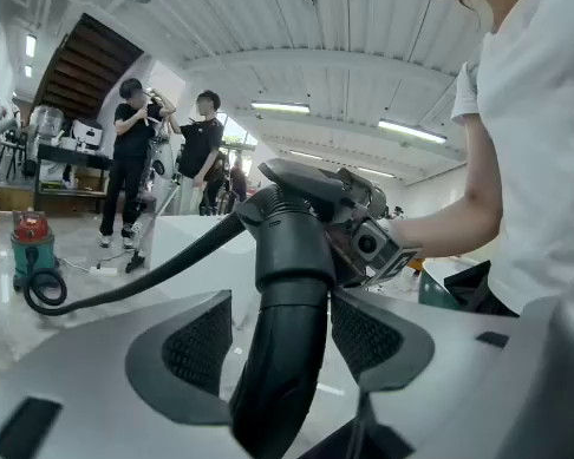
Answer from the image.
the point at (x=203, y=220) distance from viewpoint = 1.49 m
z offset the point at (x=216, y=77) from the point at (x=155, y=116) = 1.26 m
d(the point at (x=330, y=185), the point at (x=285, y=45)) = 2.70 m
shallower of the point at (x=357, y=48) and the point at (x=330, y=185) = The point at (x=330, y=185)
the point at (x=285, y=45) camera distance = 1.58 m
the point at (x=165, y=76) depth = 2.12 m
